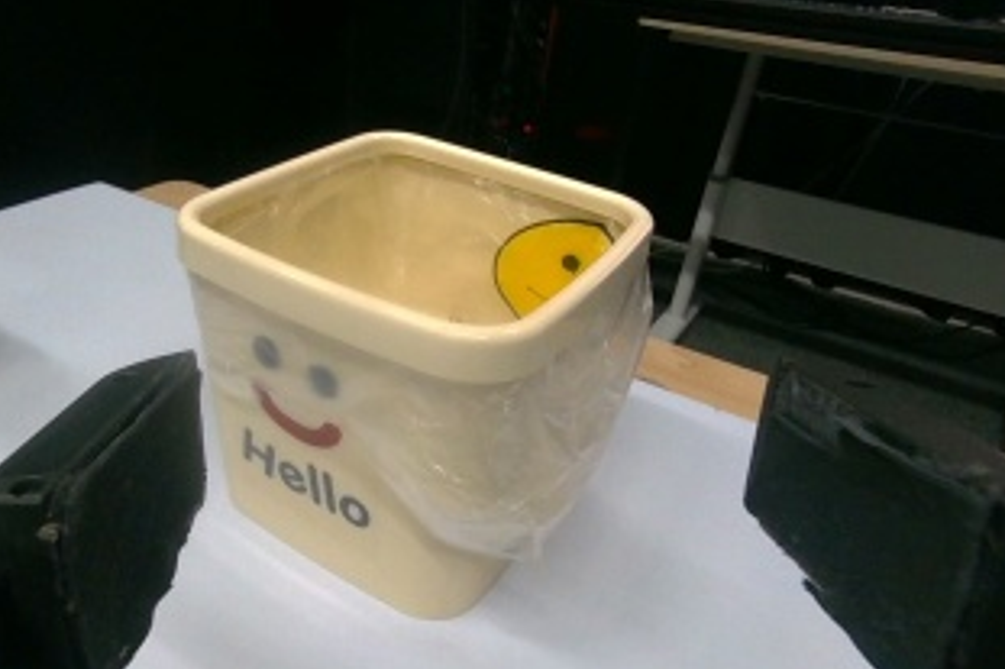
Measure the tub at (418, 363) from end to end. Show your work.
True size ≈ 21.1 cm
Edges: (325, 566), (451, 148)
Apparent size = √((451 - 325)² + (566 - 148)²) = 437 px
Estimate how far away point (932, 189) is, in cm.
164.4
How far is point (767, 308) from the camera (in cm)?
198.5
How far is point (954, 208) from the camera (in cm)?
164.1
